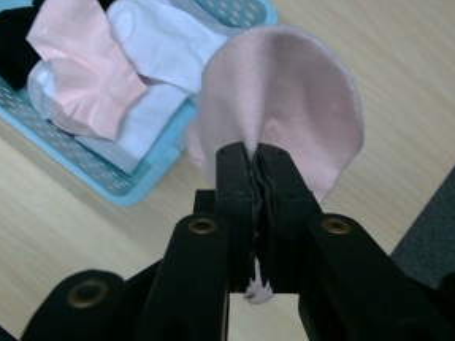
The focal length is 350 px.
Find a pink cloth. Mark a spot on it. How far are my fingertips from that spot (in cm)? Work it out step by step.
Where the fingertips would meet: at (247, 170), depth ≈ 11.2 cm
Pink cloth: at (100, 88), depth ≈ 34.1 cm
Forward = object depth - fingertip depth = 34.1 - 11.2 = 22.9 cm
Right of the fingertips ≈ -12.7 cm
Down from the fingertips ≈ -6.8 cm
Total distance = sqrt(forward^2 + right^2 + down^2) = sqrt(22.9^2 + (-12.7)^2 + (-6.8)^2) = 27.1 cm
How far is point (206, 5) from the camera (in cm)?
35.4
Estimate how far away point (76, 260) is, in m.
0.35
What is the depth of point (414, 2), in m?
0.38
